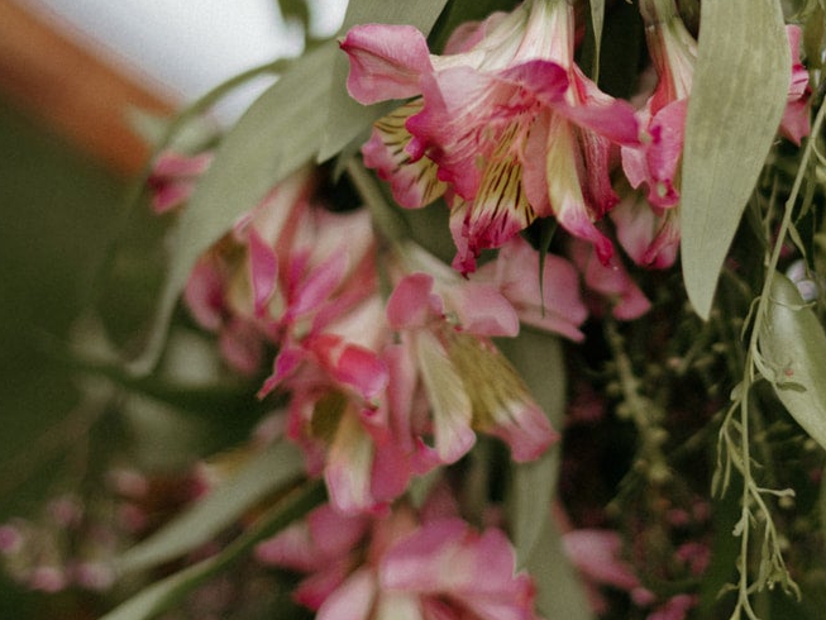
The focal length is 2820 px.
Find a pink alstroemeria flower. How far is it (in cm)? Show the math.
Pixel: (495, 125)
Edge pixels: (342, 46), (614, 192)
Apparent size = sqrt((614 - 342)**2 + (192 - 46)**2) = 309 px
Real size ~ 5.6 cm
Distance from the camera = focal length * real size / apparent size = 2820 * 5.6 / 309 = 51.1 cm
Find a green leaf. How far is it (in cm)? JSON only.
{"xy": [731, 38], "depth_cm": 50.4}
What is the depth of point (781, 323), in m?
0.529
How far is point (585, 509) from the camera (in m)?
0.659
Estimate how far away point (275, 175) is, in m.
0.593
